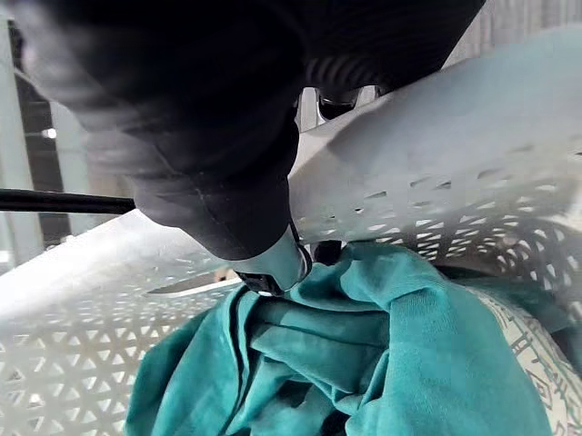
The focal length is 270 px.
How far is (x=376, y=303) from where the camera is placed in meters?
0.126

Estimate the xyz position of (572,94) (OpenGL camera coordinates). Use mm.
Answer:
(71, 32, -65)

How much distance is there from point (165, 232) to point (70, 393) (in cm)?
20.1

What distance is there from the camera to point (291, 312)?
5.71 inches

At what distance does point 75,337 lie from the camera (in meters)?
0.203

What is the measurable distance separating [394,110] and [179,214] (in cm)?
6.3

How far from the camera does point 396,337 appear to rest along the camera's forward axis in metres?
0.096

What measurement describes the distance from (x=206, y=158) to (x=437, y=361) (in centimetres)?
9.4

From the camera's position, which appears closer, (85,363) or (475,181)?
(475,181)

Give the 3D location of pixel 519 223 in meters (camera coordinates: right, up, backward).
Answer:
(0.131, 0.002, -0.151)

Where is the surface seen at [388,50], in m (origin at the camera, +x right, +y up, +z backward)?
(0.026, 0.043, -0.067)

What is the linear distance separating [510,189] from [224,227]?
11.0 centimetres

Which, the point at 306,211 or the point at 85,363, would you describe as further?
the point at 85,363

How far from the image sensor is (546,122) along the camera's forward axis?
7.1 cm

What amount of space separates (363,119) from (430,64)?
2.2 cm

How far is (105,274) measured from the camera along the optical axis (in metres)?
0.122

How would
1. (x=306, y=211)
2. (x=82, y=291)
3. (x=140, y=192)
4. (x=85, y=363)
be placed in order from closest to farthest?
(x=140, y=192), (x=306, y=211), (x=82, y=291), (x=85, y=363)

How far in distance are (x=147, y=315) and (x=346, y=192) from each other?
191 mm

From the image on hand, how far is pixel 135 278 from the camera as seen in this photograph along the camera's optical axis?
12.7 cm

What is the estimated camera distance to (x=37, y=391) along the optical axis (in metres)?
0.194

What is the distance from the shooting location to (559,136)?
0.249ft

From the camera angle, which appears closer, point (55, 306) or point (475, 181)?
point (475, 181)

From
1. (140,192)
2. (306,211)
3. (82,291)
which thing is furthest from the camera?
(82,291)
